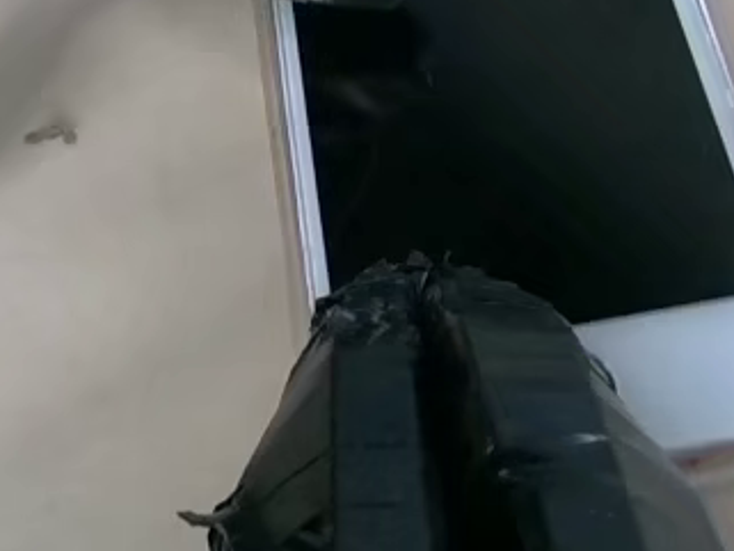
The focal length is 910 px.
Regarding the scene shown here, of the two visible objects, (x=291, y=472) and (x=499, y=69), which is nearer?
(x=291, y=472)

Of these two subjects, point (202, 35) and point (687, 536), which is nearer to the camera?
point (687, 536)

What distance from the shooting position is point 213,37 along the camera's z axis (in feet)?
0.429

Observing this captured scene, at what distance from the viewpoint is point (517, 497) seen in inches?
2.43

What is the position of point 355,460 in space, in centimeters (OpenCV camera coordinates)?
(-0.1, 1.2, 6.2)

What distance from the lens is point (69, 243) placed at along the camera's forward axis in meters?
0.127

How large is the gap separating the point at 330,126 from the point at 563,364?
5.9cm

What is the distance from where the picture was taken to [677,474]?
0.066 meters

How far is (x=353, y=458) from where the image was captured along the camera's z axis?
0.062m

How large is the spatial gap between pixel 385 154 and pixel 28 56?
61 mm

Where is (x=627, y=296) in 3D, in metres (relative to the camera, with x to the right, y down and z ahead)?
(0.031, 0.002, 0.109)

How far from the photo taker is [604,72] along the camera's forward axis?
0.118 metres

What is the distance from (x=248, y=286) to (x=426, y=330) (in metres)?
0.045

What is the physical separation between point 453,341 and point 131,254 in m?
0.064

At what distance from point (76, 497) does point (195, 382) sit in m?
0.021

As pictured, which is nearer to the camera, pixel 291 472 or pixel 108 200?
pixel 291 472

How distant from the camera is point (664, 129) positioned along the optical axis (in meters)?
0.115

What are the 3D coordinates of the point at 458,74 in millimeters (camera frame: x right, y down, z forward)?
(12, -27, 119)

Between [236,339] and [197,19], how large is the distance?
0.162 ft

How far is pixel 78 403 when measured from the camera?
4.68 inches

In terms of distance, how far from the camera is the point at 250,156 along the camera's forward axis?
4.90 inches
